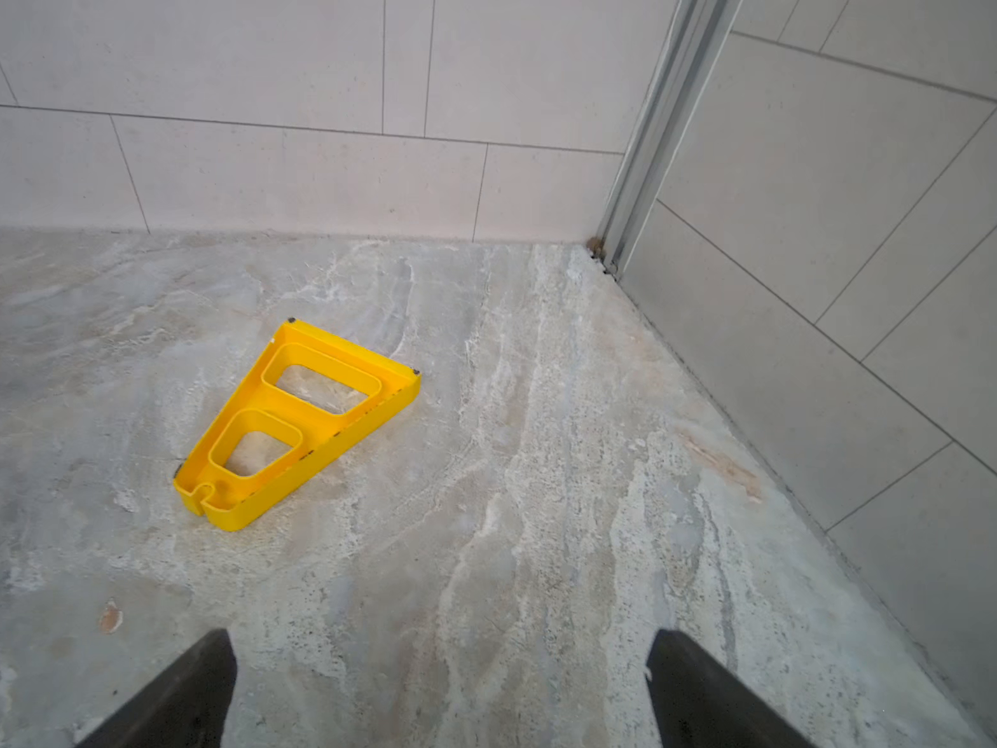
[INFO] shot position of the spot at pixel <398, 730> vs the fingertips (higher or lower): lower
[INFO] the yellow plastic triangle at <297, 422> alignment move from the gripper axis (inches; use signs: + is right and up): (-3.2, -1.0)
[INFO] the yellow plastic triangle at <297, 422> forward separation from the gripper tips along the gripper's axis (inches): 5.6
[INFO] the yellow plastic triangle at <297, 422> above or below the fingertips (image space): above
